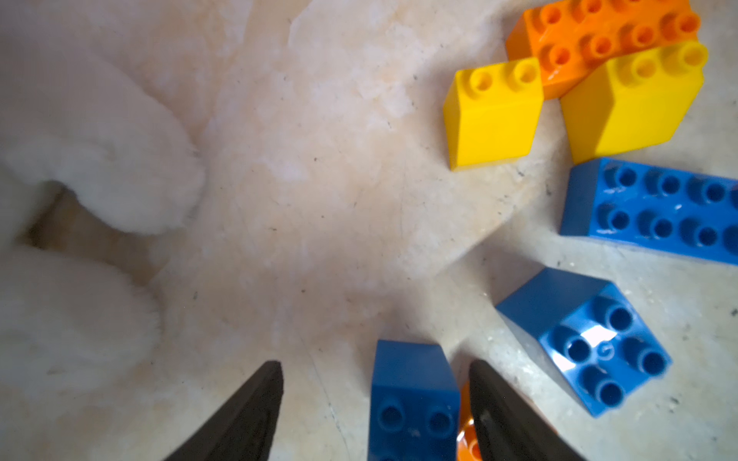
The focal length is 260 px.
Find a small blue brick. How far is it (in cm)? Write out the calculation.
Pixel: (413, 398)
Endpoints: (371, 400), (460, 404)
Apparent size = sqrt((460 - 371)**2 + (404 - 400)**2) = 89 px
Real size ~ 2.9 cm
Depth = focal length * real size / apparent size = 260 * 2.9 / 89 = 8.5 cm
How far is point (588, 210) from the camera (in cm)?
11.0
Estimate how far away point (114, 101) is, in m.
0.095
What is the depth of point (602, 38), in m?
0.103
